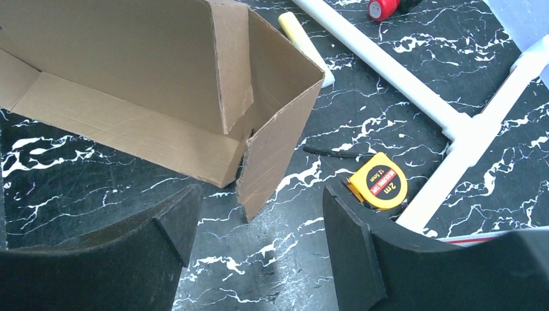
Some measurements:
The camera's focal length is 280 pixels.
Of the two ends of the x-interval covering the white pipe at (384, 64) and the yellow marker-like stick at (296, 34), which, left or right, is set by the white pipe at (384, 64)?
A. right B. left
A

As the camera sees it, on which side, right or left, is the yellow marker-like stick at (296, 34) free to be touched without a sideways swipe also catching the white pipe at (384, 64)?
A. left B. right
A

